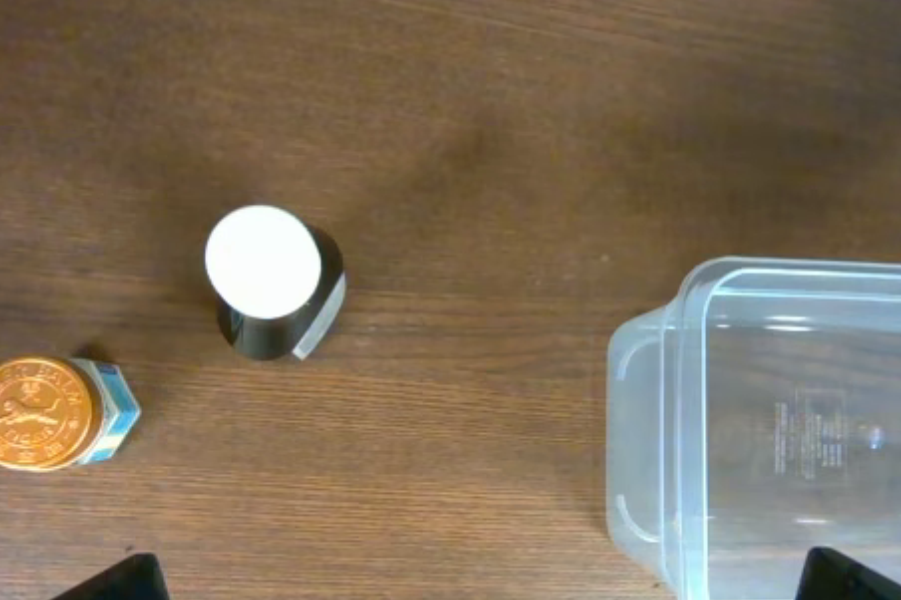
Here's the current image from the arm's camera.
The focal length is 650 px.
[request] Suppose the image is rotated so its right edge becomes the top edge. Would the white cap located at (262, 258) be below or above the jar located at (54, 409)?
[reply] above
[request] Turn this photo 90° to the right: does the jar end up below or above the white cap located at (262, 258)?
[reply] above
